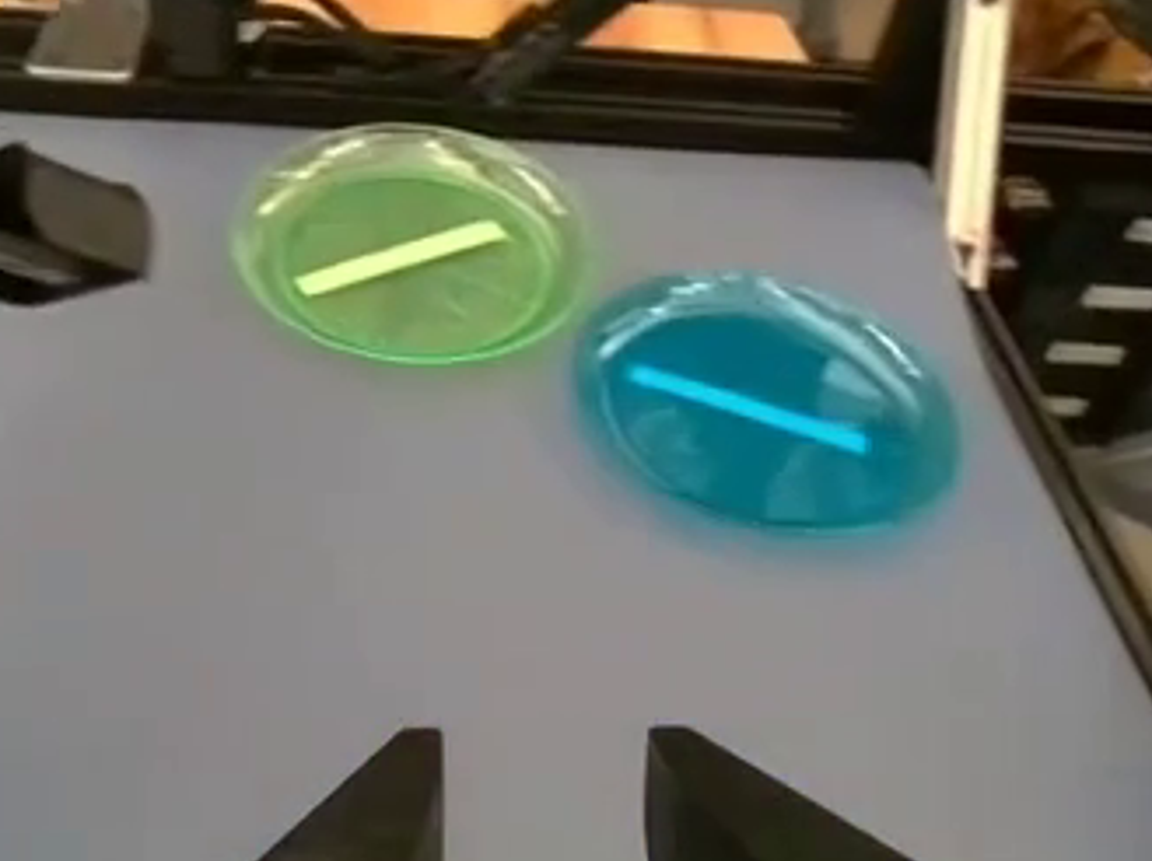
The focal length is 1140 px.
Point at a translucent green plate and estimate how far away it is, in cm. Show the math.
Location: (411, 236)
Opposite edges: (236, 245), (583, 245)
Size in pixels = 583 - 236 = 347 px
Physical size: about 15.6 cm
Depth = focal length * physical size / size in pixels = 1140 * 15.6 / 347 = 51.3 cm
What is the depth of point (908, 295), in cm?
53.3
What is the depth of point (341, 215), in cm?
51.4
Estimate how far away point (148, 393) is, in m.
0.448
